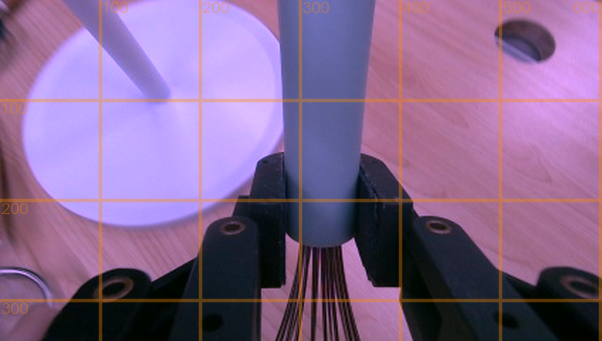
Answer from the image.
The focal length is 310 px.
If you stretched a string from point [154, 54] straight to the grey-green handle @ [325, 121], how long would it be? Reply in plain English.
Taking depth into account, point [154, 54] and the grey-green handle @ [325, 121] are 235 millimetres apart.
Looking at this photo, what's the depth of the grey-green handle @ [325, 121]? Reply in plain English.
Seen from the camera, the grey-green handle @ [325, 121] lies at a depth of 79 millimetres.
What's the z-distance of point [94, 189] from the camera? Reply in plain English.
Looking through the camera, point [94, 189] is about 215 millimetres away.
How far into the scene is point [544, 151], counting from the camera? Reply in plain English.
Point [544, 151] sits 226 millimetres from the camera.
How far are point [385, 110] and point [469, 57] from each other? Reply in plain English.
Taking depth into account, point [385, 110] and point [469, 57] are 91 millimetres apart.
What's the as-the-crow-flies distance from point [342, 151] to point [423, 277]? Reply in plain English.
A string stretched from point [342, 151] to point [423, 277] would measure 36 millimetres.
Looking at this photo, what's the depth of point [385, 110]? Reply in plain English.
The distance between the lens and point [385, 110] is 243 millimetres.
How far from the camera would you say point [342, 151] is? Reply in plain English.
The camera is separated from point [342, 151] by 83 millimetres.
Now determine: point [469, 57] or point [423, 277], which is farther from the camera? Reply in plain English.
Of point [469, 57] and point [423, 277], the one sitting further away is point [469, 57].
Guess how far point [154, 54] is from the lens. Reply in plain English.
In camera coordinates, point [154, 54] has a depth of 257 millimetres.
